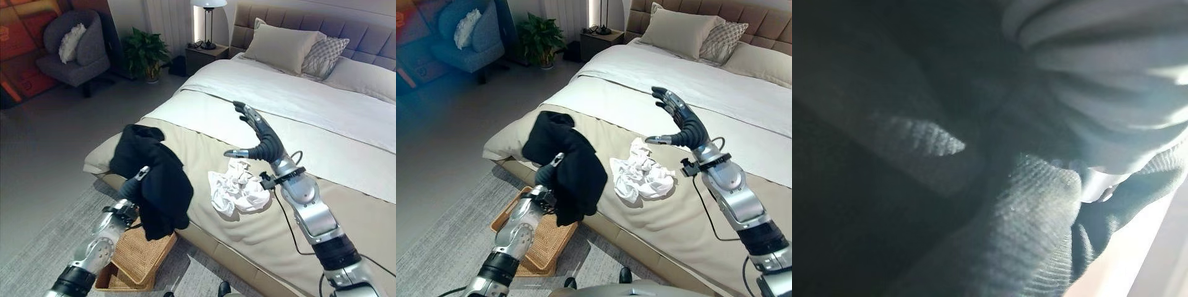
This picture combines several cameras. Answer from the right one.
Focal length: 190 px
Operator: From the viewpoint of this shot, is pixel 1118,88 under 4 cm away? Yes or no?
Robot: No
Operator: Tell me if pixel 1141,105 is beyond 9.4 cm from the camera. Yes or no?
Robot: No
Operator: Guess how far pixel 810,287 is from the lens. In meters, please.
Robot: 0.068 m
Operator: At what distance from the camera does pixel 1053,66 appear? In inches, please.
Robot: 2.6 in
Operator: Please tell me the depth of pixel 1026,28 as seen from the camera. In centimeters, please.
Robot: 6.4 cm
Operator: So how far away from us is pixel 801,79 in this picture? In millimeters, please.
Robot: 74 mm
